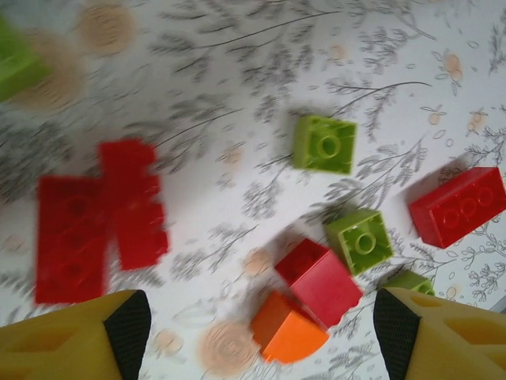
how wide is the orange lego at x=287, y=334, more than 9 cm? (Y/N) N
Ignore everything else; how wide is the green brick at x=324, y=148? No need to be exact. 4 cm
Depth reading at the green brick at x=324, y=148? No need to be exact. 18 cm
